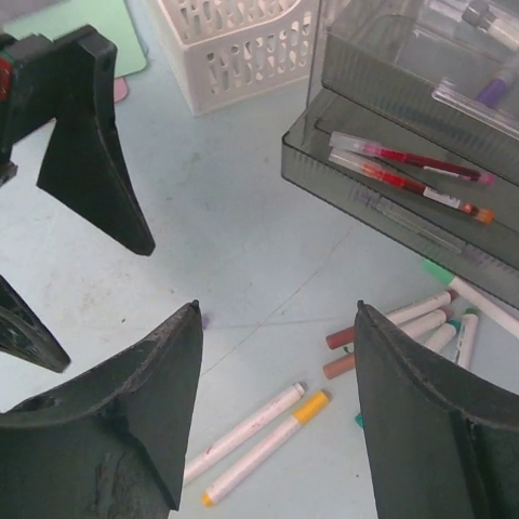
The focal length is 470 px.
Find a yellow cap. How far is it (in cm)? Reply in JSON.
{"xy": [318, 400], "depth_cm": 37.3}
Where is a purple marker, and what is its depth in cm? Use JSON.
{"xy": [490, 92], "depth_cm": 35.3}
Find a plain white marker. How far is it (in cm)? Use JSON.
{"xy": [229, 442], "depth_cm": 35.9}
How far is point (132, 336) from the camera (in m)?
0.397
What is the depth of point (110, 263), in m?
0.420
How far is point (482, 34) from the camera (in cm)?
38.4
